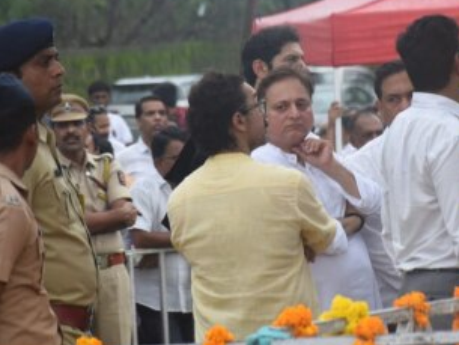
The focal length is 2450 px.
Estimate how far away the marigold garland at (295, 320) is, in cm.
789.0
